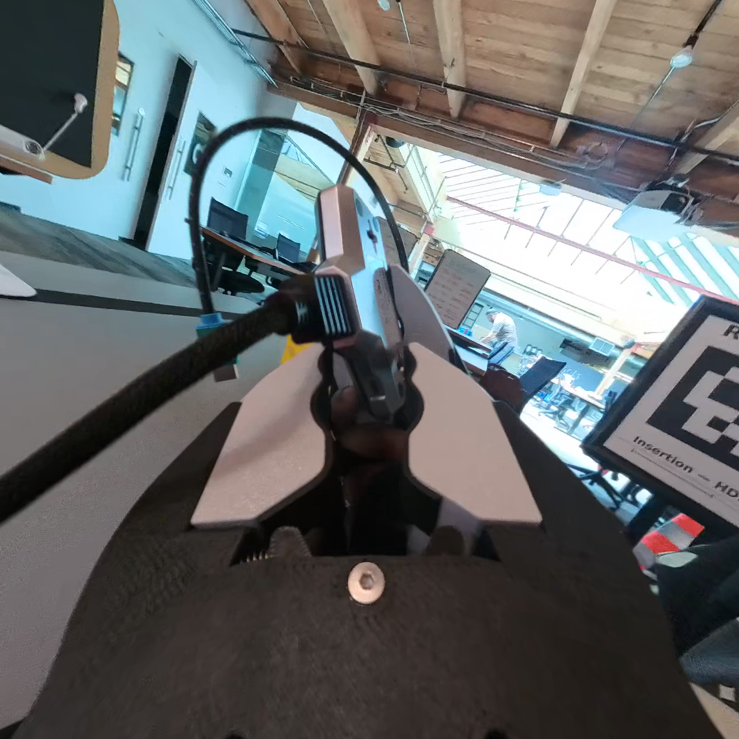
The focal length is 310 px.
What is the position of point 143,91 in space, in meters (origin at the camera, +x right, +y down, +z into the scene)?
(-2.658, -3.264, 3.644)

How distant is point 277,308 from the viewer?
0.265ft

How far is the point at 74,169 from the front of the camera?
1.252 feet

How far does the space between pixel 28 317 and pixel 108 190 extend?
16.403 ft

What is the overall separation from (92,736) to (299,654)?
2.4 cm

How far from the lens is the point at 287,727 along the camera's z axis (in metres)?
0.037

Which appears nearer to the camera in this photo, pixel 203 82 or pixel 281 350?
pixel 281 350

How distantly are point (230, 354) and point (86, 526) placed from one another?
0.185m

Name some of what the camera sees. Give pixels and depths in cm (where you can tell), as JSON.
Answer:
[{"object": "grey tabletop", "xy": [80, 360], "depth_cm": 30.6}, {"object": "silver-grey metal HDMI switch box", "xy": [346, 256], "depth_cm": 10.7}, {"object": "thin black braided cable", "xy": [203, 160]}, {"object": "black square marker", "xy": [688, 383], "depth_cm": 48.2}, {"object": "thick black braided HDMI cable", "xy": [132, 393]}]

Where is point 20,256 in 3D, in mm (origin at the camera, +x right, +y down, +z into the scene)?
(-532, -173, 472)

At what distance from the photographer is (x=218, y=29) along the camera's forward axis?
3.932m

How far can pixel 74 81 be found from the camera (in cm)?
35.9

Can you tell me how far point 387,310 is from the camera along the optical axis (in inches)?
5.39

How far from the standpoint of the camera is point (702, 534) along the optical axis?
0.469 metres

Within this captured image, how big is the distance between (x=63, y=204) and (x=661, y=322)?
8.135 m

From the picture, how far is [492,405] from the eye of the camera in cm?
9.2

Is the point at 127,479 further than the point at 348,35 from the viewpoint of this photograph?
No

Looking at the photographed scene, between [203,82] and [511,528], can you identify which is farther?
[203,82]
